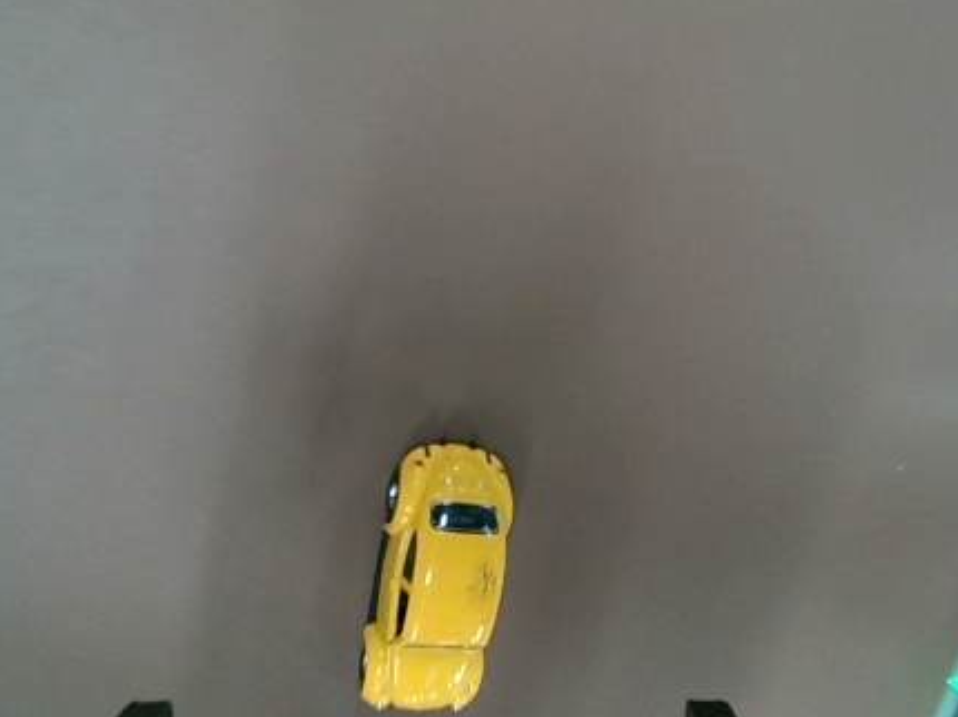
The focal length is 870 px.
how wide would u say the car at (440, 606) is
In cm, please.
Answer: about 4.7 cm
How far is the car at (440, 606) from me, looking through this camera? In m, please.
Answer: about 0.304 m
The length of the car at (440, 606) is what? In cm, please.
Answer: about 9.9 cm
